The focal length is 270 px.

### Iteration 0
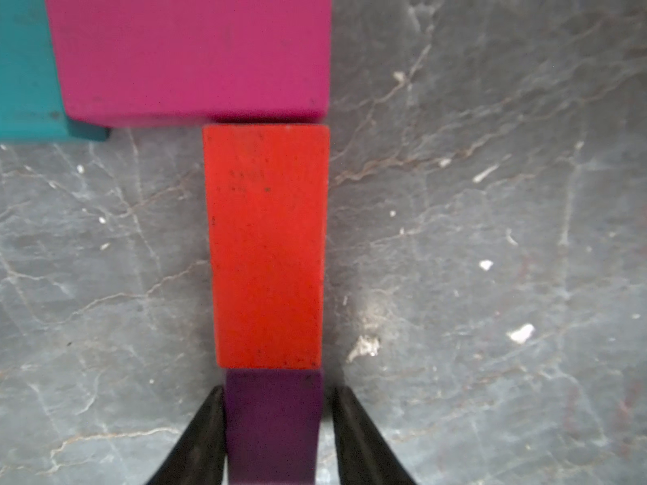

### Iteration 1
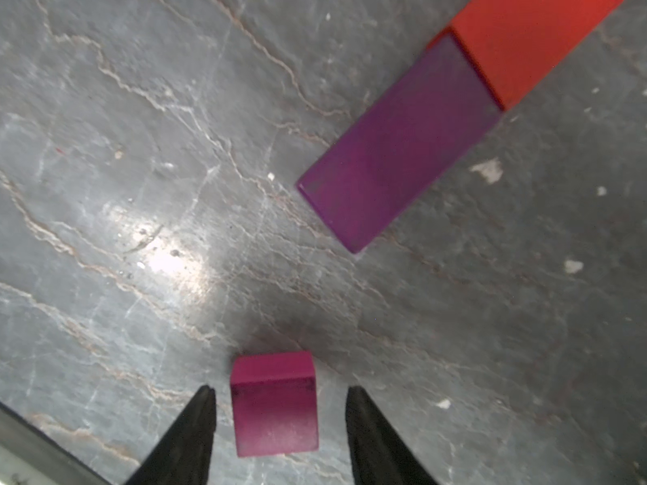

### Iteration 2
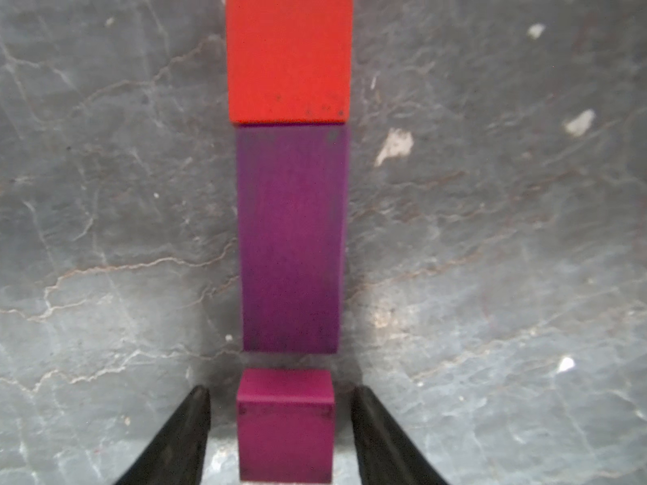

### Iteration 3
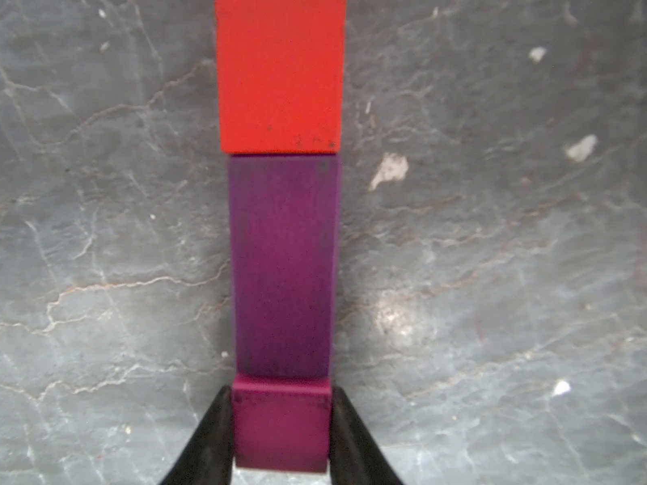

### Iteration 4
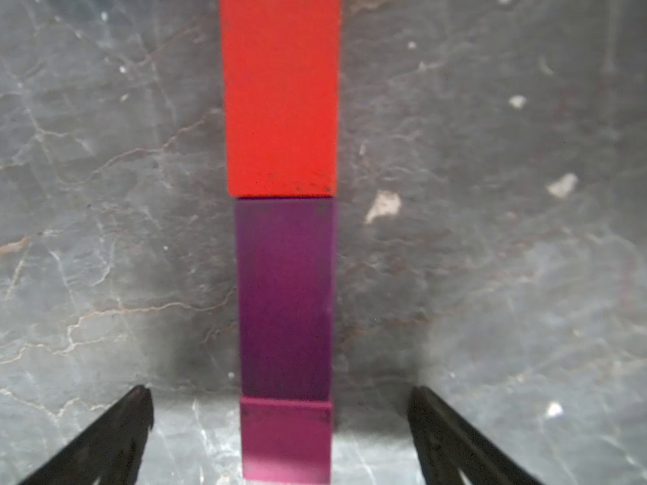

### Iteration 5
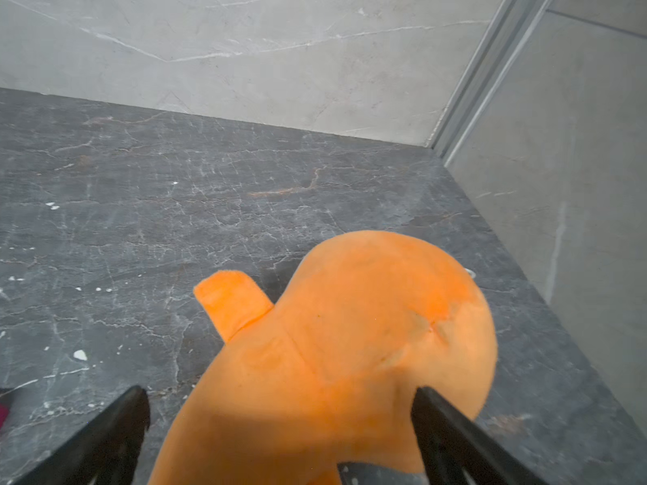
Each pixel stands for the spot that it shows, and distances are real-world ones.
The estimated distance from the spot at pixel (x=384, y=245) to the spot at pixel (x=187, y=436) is 0.126 m.
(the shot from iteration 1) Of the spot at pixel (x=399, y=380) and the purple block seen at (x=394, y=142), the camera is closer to the purple block seen at (x=394, y=142).
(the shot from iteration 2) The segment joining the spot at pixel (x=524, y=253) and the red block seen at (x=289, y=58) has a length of 0.088 m.
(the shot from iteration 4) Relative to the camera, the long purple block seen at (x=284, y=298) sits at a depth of 0.078 m.
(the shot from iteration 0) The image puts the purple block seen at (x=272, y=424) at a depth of 0.079 m.
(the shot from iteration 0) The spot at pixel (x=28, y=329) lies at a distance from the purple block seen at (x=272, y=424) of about 0.086 m.
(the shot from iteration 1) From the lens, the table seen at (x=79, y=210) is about 0.084 m away.
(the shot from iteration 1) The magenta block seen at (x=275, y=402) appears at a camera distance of 0.092 m.
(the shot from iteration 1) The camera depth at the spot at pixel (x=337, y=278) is 0.105 m.
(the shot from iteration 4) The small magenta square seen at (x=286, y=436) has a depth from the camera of 0.086 m.
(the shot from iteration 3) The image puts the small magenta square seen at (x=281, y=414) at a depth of 0.078 m.
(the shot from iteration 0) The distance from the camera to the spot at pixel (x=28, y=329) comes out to 0.078 m.
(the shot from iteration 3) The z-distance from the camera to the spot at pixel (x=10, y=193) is 0.076 m.
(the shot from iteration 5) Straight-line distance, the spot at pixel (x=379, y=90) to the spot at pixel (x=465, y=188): 0.194 m.
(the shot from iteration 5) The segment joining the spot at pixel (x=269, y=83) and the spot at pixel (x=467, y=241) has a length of 0.335 m.
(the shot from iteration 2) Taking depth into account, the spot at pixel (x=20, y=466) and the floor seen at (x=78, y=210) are 0.103 m apart.
